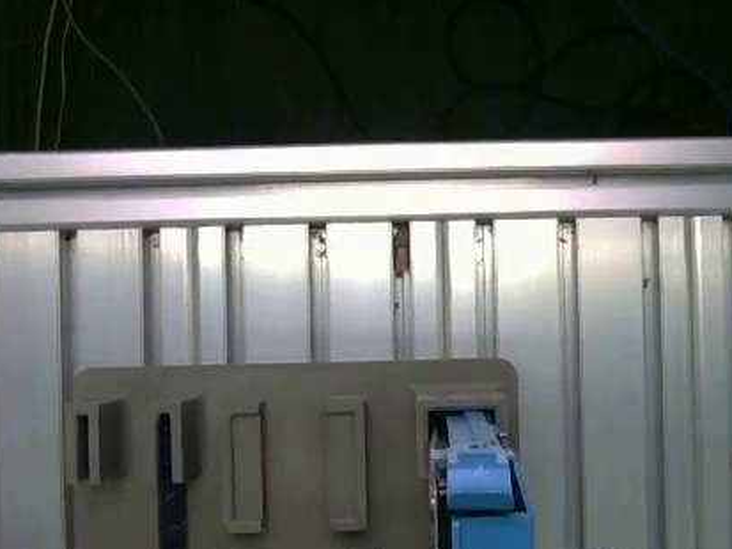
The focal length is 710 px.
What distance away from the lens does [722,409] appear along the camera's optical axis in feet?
1.04

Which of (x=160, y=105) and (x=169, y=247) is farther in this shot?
(x=160, y=105)

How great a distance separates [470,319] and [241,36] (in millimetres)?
1007

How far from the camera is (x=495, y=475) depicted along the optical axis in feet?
0.57

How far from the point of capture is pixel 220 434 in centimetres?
32.1

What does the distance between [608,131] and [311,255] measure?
931 mm

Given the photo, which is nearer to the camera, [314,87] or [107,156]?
[107,156]

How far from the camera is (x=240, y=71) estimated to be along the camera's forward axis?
1.21m

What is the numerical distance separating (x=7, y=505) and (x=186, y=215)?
6.40 inches

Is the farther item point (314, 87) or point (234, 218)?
point (314, 87)

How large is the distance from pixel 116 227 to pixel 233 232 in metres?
0.06

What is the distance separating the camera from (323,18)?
3.941ft

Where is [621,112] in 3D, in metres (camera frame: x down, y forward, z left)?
(-0.269, 1.141, -0.423)

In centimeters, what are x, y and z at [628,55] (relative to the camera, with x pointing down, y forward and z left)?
(-36.3, 114.5, -43.5)

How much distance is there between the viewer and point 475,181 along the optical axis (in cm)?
33.8

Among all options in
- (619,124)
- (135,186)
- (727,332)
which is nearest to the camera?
(727,332)

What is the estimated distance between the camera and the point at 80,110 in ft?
4.05

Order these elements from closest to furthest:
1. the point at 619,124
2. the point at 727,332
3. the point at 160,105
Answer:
the point at 727,332 → the point at 619,124 → the point at 160,105

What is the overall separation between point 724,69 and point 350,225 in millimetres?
1041

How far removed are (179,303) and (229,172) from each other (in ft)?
0.22

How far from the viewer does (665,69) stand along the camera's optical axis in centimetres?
113.8

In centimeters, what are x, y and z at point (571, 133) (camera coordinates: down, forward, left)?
(-23.3, 115.0, -34.1)

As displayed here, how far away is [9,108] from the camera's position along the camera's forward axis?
124.7 centimetres
